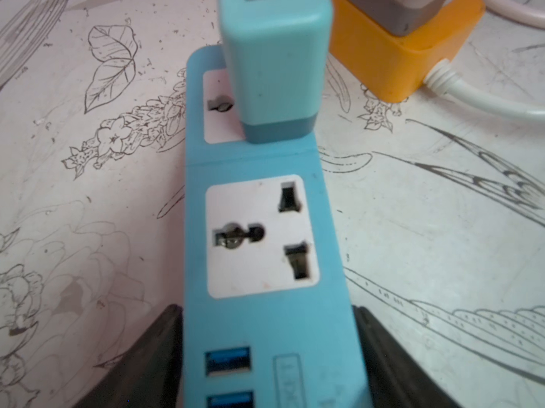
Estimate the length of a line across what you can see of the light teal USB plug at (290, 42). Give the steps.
True span: about 2.4 cm
Edges: (222, 46), (329, 40)
Span in the image = sqrt((329 - 222)^2 + (46 - 40)^2) = 107 px
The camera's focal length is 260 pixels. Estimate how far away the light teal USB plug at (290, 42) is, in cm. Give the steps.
Distance = focal length * true span / span in the image = 260 * 2.4 / 107 = 5.8 cm
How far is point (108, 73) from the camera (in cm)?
15.0
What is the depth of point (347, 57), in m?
0.138
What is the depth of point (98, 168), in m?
0.127
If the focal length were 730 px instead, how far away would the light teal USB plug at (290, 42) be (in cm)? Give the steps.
Distance = focal length * true span / span in the image = 730 * 2.4 / 107 = 16.4 cm
